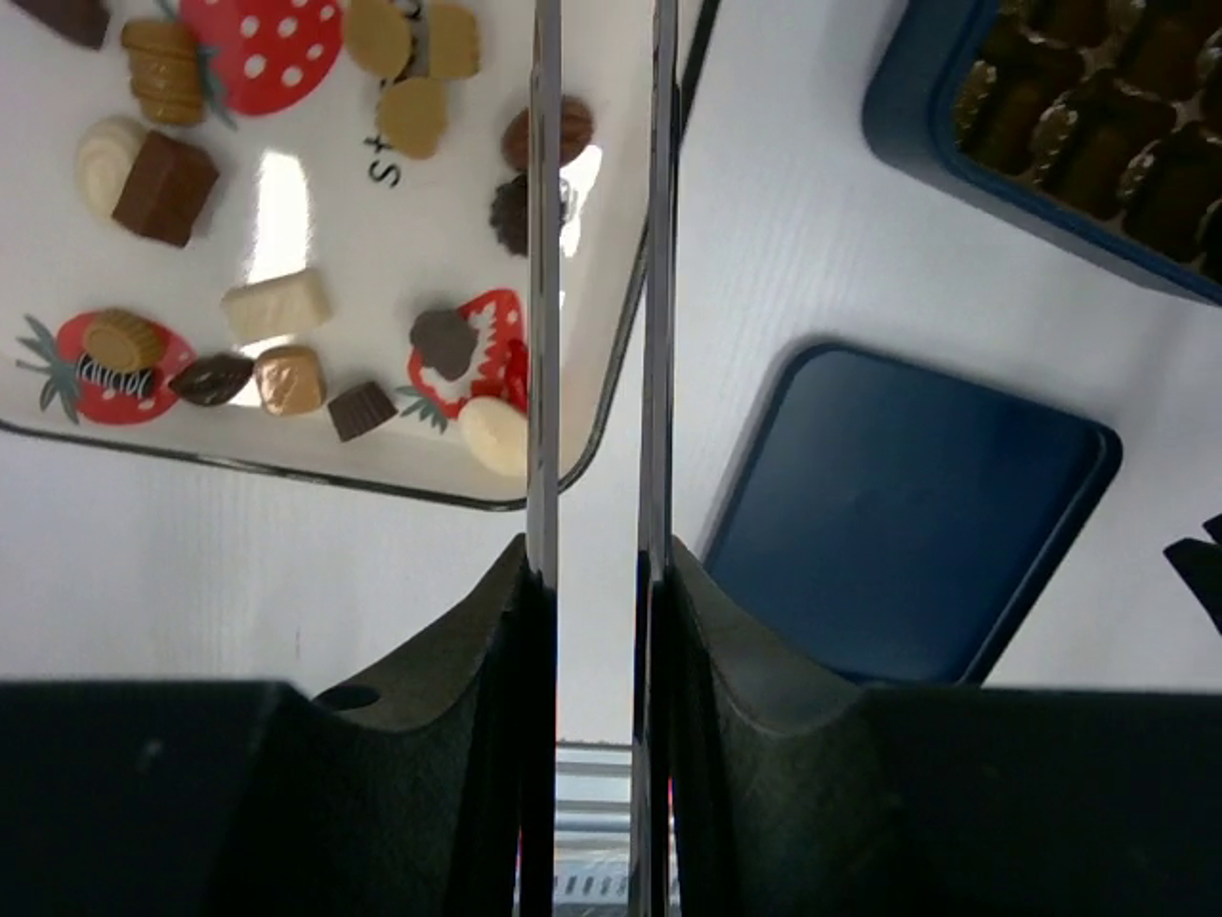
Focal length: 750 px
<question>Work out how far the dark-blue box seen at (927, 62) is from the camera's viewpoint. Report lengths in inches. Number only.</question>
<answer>9.9</answer>
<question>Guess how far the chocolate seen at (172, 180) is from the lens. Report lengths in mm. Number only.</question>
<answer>253</answer>
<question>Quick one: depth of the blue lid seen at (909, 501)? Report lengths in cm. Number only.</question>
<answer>37.5</answer>
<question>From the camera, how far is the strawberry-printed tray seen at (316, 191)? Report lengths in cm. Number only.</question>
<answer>27.8</answer>
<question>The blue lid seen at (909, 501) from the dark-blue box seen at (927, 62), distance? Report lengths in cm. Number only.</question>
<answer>20.3</answer>
